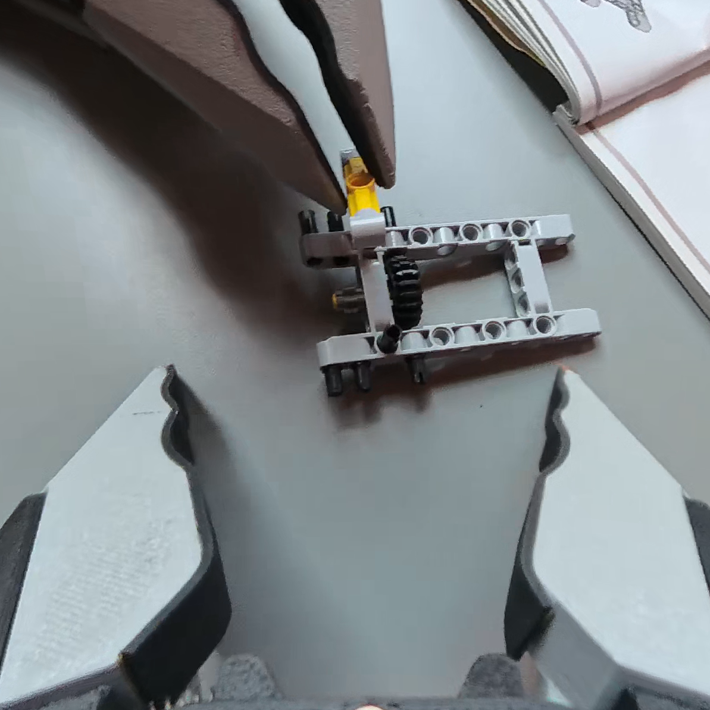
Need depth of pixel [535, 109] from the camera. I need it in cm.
About 17.9cm

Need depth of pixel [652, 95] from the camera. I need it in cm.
About 17.4cm

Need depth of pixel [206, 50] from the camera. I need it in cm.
About 10.7cm

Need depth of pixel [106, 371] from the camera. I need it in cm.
About 15.0cm

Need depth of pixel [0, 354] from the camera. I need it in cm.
About 15.2cm

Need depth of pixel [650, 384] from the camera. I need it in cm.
About 14.6cm

